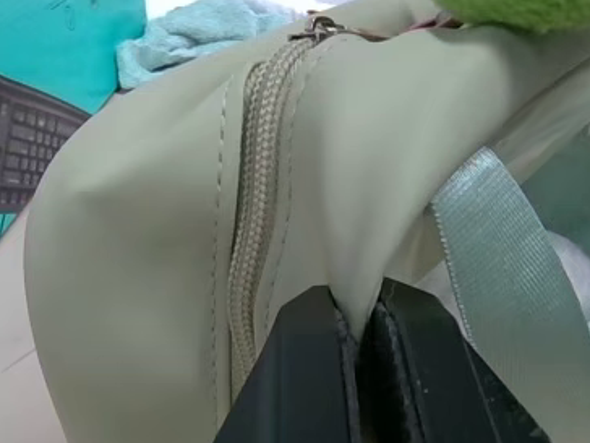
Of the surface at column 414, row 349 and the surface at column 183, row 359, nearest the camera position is the surface at column 414, row 349.
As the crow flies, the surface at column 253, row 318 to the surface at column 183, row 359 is 1.8 cm.
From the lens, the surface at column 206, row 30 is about 63.4 cm away.
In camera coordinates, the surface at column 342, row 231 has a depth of 10.0 cm.
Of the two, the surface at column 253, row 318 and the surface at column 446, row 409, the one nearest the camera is the surface at column 446, row 409.
